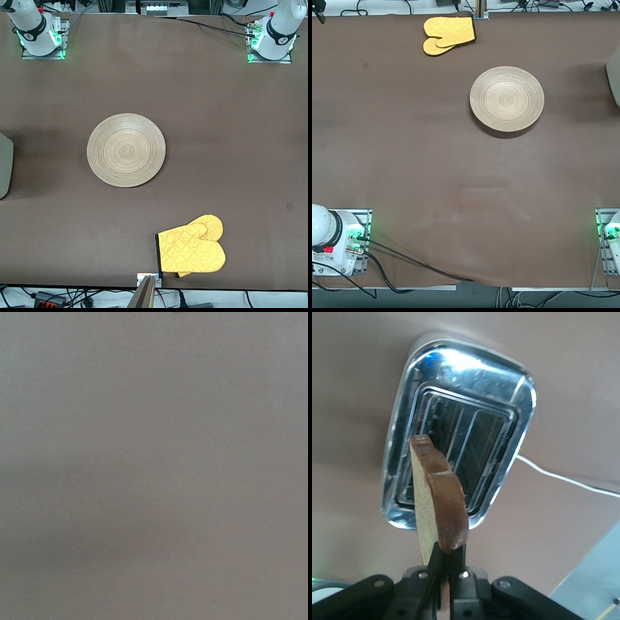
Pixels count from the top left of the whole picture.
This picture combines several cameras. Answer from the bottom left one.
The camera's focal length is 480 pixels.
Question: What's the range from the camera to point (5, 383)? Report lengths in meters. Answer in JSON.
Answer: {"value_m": 0.575}

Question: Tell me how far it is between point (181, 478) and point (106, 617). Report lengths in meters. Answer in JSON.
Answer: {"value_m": 0.199}

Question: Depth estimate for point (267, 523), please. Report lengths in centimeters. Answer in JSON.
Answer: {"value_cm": 56.9}

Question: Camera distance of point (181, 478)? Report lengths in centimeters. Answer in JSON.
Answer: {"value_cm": 57.1}

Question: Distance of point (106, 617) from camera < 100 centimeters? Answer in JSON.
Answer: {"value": true}

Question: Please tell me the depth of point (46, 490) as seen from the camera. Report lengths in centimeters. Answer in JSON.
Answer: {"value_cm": 59.4}

